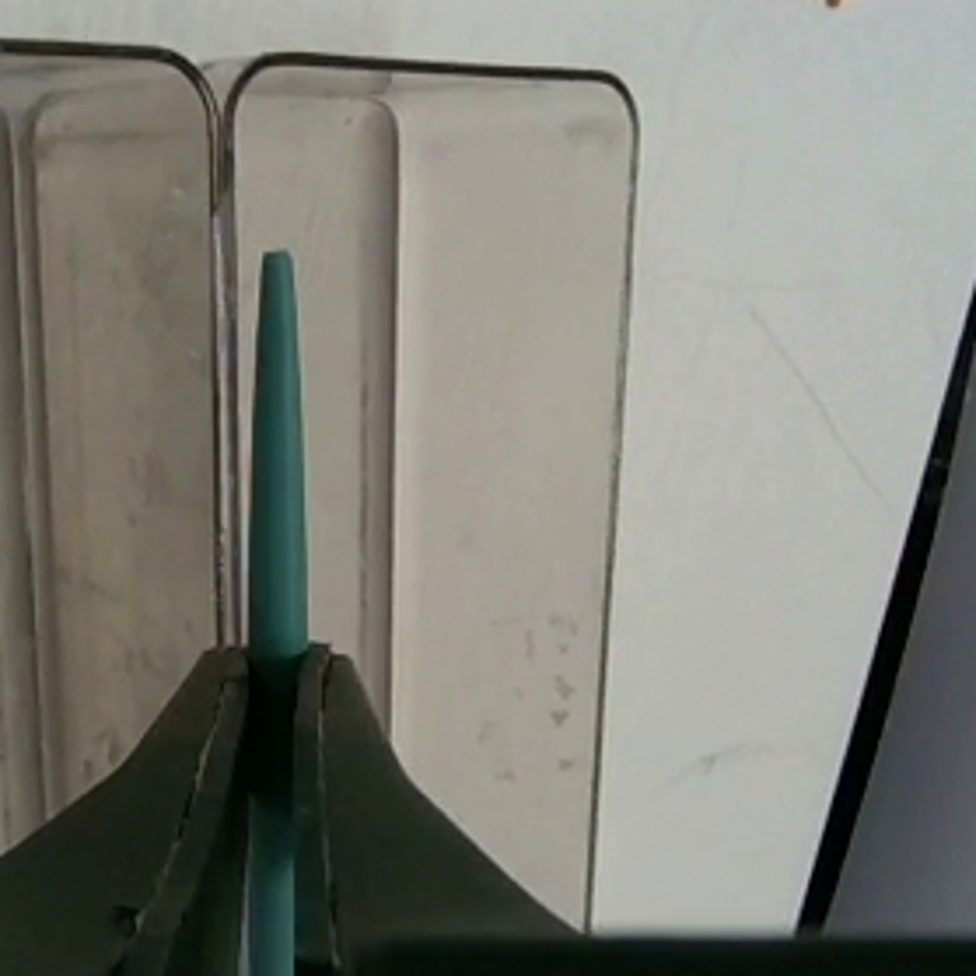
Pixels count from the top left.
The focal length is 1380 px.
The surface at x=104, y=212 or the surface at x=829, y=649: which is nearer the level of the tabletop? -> the surface at x=829, y=649
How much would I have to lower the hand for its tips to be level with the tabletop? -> about 9.7 centimetres
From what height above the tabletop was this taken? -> about 21.3 centimetres
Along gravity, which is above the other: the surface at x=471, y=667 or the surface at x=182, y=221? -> the surface at x=182, y=221
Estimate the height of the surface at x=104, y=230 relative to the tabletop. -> about 2.8 centimetres
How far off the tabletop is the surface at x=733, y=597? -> about 0.0 centimetres
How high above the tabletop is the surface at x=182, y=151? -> about 5.3 centimetres
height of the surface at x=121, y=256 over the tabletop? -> about 3.3 centimetres
